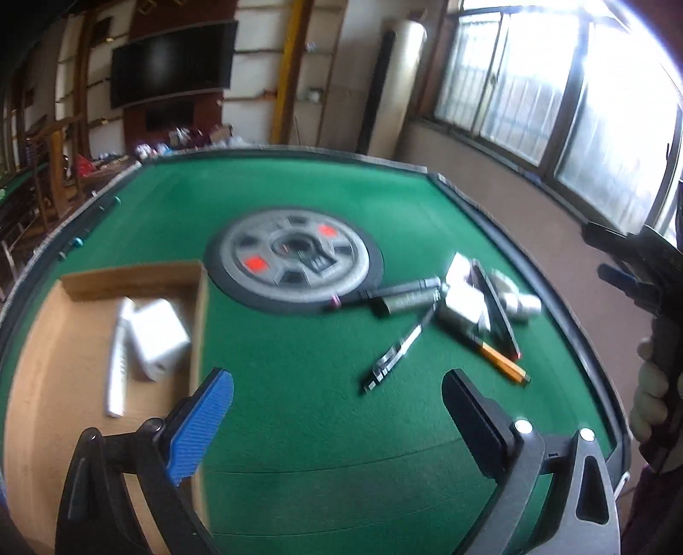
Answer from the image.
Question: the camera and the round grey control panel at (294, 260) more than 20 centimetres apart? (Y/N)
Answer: Y

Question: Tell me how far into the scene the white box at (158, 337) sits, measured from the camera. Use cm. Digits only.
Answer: 17.1

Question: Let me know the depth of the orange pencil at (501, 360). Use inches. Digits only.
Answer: 9.5

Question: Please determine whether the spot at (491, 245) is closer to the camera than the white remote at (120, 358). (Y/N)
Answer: N

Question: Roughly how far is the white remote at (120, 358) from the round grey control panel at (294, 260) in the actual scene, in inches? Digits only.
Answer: 8.7

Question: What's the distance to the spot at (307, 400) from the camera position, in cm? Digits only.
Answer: 19.3

